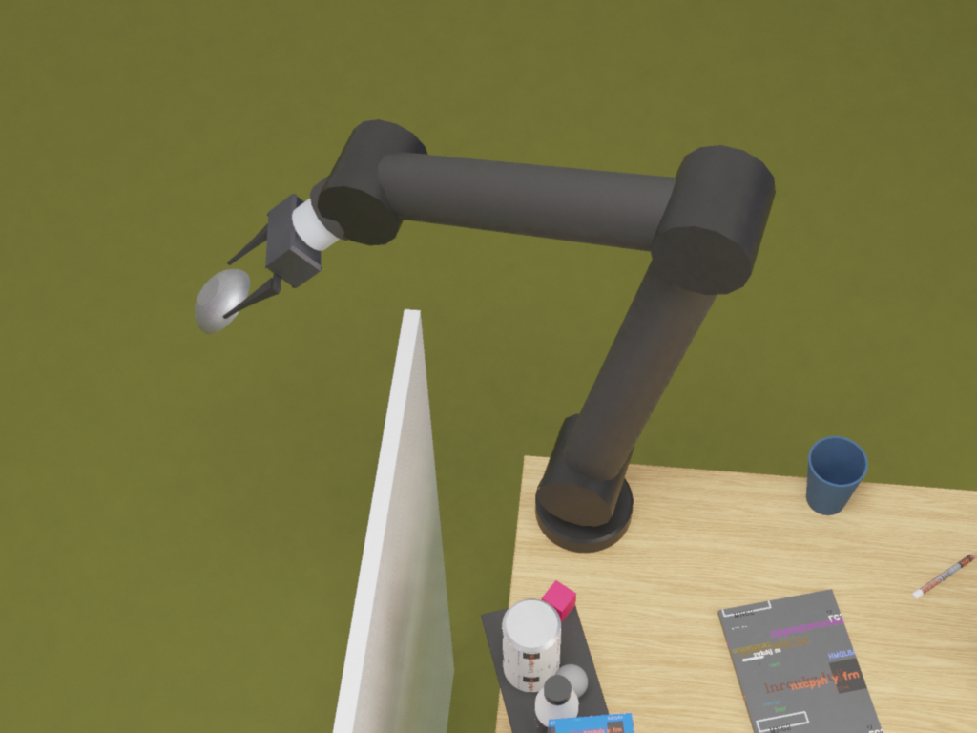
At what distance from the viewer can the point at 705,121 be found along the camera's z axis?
362.1cm

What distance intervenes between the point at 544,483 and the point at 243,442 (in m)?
1.310

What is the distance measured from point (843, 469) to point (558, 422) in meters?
1.125

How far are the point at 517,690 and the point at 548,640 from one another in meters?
0.127

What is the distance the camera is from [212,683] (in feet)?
9.261

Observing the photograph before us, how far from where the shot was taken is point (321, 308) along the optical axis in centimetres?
332.1

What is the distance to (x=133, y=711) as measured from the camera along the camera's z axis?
2794 mm

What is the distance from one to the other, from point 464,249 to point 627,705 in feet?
5.438

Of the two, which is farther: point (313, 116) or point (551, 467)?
point (313, 116)

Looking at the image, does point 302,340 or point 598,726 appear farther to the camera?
point 302,340

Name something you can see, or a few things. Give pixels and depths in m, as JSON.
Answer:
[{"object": "cup", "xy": [834, 469], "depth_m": 2.080}, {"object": "can", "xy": [530, 643], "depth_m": 1.671}]

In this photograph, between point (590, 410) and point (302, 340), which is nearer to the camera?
point (590, 410)

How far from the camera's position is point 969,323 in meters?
3.265

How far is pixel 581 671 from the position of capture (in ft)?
5.724

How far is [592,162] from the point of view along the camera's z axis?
11.654 feet

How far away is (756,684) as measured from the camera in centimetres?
192.8

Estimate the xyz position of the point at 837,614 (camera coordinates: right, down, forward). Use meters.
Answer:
(0.461, 0.327, 1.981)

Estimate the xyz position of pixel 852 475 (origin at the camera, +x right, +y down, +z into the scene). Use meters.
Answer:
(0.499, 0.150, 2.056)
